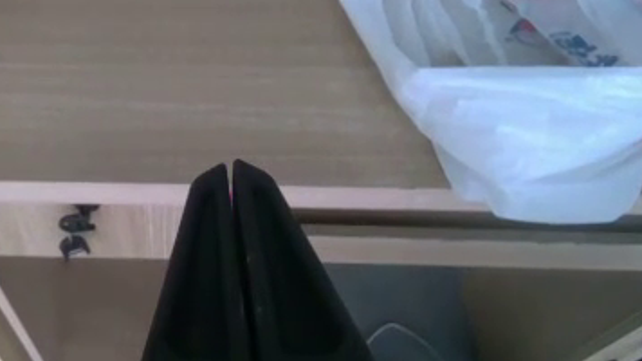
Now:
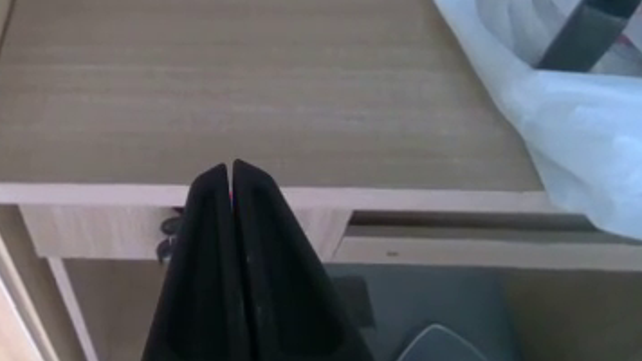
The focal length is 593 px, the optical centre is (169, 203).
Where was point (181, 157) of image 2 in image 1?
[80, 155]
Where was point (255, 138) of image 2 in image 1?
[153, 135]
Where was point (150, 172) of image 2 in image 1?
[49, 169]
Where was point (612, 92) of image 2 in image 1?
[488, 84]
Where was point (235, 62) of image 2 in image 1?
[141, 59]
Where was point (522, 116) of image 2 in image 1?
[413, 112]
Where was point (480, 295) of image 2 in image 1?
[438, 294]
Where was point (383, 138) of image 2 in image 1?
[280, 134]
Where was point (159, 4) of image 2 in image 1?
[73, 2]
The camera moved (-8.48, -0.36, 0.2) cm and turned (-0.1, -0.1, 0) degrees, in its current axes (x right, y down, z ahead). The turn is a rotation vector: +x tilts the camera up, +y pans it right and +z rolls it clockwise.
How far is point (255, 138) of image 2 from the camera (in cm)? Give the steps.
Same point in image 1: (153, 135)
Lens distortion: small
Without the rotation = (153, 135) rotated by (0.1, 0.1, 0) degrees = (154, 134)
Parallax in x = 154 − 255 = -101 px
Pixels from centre = 154 − 169 = -15 px
Depth = (focal length × move right − pixels from centre × move ahead) / parallax = (593 × (-8.48) − (-15) × 0.2) / (-101) = (-5028.64 − (-3)) / (-101) = -5025.64 / (-101) = 49.8 cm
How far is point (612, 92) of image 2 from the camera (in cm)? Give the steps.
Same point in image 1: (488, 84)
Lens distortion: small
Without the rotation = (488, 84) rotated by (0.1, 0.1, 0) degrees = (489, 83)
Parallax in x = 489 − 612 = -123 px
Pixels from centre = 489 − 169 = 320 px
Depth = (focal length × move right − pixels from centre × move ahead) / parallax = (593 × (-8.48) − 320 × 0.2) / (-123) = (-5028.64 − 64) / (-123) = -5092.64 / (-123) = 41.4 cm
